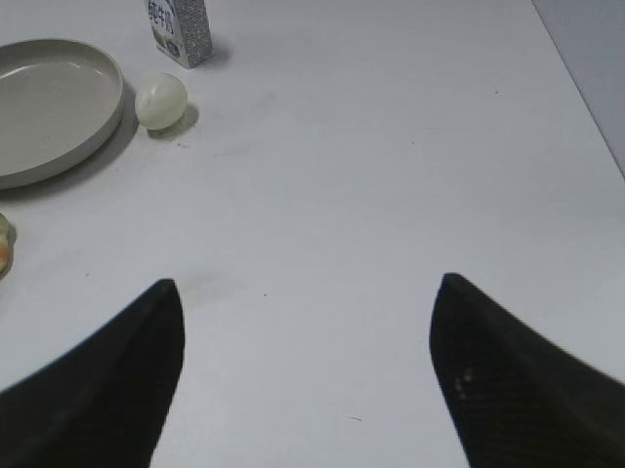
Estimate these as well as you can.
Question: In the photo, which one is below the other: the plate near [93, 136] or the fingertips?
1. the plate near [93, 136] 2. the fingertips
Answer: 2.

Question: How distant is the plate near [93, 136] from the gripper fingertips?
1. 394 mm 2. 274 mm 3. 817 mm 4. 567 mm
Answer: 1.

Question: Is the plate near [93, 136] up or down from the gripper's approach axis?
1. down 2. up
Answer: 1.

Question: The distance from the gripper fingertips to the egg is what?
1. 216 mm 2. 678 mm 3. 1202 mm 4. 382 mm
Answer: 4.

